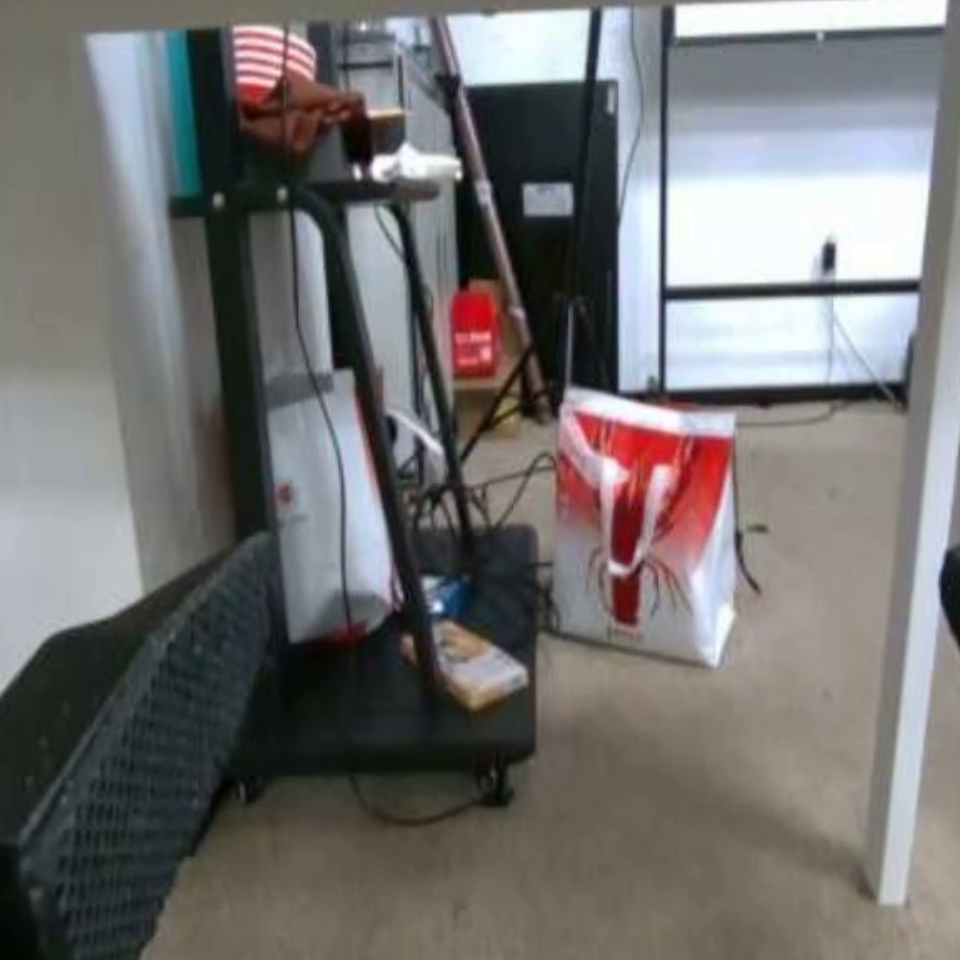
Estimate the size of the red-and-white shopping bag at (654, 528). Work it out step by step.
True span ≈ 28.5 cm
Edges: (556, 525), (733, 531)
Apparent span = sqrt((733 - 556)^2 + (531 - 525)^2) = 177 px
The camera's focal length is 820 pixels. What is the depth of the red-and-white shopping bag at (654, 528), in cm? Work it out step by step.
Depth = focal length * true span / apparent span = 820 * 28.5 / 177 = 132.0 cm
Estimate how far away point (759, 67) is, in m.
2.698
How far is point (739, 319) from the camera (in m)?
2.872
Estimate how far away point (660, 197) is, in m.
2.532
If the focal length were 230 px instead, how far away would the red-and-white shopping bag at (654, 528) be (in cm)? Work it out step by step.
Depth = focal length * true span / apparent span = 230 * 28.5 / 177 = 37.0 cm
